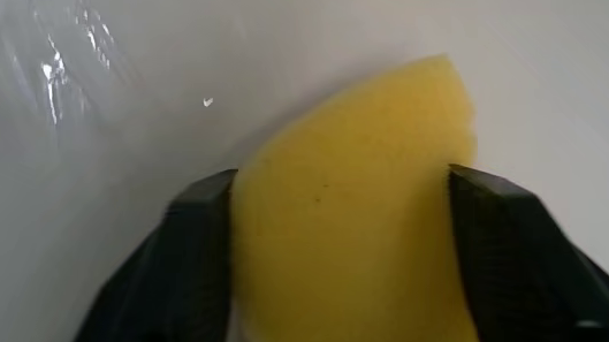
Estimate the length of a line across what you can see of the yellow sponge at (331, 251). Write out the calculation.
Actual size ≈ 4.2 cm
Edges: (234, 262), (451, 239)
Apparent size = √((451 - 234)² + (262 - 239)²) = 218 px
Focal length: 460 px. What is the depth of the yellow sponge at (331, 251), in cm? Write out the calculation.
Depth = focal length × actual size / apparent size = 460 × 4.2 / 218 = 8.9 cm
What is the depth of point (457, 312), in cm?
8.6
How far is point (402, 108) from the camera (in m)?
0.095
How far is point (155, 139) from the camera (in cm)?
10.2
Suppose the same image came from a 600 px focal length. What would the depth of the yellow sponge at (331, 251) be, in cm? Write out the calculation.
Depth = focal length × actual size / apparent size = 600 × 4.2 / 218 = 11.6 cm
